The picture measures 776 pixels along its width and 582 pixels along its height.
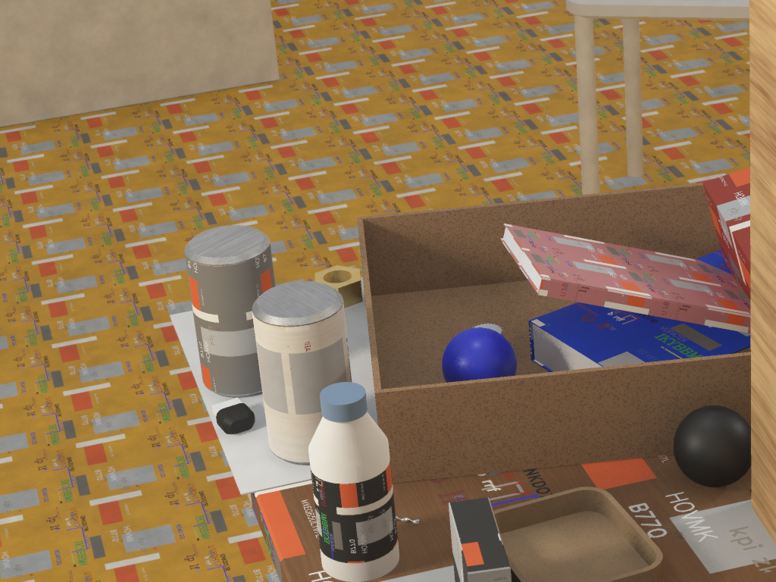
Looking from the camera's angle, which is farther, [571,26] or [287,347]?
[571,26]

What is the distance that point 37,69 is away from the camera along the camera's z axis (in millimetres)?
4006

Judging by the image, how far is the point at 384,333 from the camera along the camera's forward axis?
5.386 ft

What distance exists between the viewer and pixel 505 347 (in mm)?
1507

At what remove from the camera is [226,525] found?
2.662 metres

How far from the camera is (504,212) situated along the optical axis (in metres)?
1.678

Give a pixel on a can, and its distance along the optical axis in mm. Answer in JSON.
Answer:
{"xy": [298, 361], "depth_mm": 1430}

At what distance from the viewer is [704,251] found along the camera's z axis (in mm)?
1704

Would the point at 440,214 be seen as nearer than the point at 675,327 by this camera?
No

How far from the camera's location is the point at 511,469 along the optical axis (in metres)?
1.443

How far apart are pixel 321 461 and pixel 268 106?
2768 millimetres

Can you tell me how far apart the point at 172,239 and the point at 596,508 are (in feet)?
7.172

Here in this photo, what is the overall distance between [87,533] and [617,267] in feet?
4.320

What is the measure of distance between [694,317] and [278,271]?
1913mm

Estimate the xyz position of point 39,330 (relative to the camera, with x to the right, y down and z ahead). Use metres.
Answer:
(-0.559, 0.064, 3.219)

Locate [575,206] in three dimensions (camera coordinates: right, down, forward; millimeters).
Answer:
(157, -71, 1679)

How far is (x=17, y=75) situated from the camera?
13.125 feet

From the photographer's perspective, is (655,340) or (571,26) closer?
(655,340)
